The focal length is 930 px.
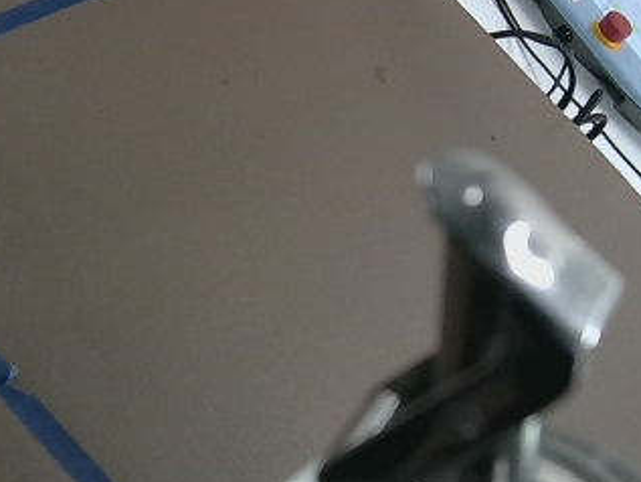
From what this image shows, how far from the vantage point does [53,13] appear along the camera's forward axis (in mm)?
436

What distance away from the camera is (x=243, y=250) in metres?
0.42

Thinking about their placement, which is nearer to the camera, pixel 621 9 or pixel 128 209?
pixel 128 209

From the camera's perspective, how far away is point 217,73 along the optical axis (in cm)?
46.9

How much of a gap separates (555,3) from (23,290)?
623 millimetres

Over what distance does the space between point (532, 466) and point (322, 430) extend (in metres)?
0.21

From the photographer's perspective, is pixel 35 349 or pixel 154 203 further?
pixel 154 203

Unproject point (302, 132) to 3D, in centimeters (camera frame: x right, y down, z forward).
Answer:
(-0.9, -5.6, 47.9)

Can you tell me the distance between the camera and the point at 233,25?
0.49 metres

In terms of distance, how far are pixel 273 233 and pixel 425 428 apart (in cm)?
27.1

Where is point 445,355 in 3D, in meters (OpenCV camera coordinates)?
(0.022, 0.020, 0.167)

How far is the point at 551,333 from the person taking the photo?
0.15 metres

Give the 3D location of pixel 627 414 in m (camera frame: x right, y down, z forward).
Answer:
(0.164, 0.092, 0.494)

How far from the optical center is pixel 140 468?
1.140 ft

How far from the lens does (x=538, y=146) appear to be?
578mm

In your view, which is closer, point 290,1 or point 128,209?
point 128,209

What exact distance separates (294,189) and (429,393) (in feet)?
0.96

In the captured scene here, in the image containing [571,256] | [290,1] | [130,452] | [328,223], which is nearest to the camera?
[571,256]

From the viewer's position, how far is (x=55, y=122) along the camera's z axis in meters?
0.41

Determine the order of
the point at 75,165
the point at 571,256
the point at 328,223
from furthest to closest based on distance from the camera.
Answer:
the point at 328,223 > the point at 75,165 > the point at 571,256

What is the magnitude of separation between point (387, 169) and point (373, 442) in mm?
329

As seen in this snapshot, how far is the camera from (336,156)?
19.01 inches

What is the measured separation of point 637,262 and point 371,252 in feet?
0.66
